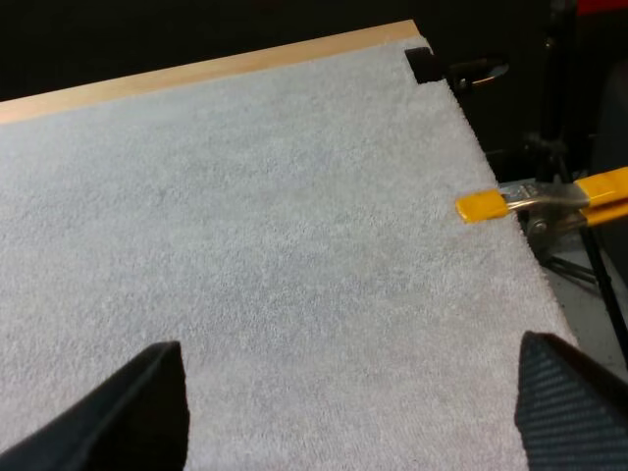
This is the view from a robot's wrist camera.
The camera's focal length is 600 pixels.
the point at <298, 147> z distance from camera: 0.559 meters.
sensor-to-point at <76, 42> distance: 0.724 meters.
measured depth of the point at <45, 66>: 0.729 meters.
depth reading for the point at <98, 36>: 0.727 meters.
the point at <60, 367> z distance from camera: 0.434 meters.
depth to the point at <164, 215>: 0.528 meters.
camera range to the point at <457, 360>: 0.378 meters.
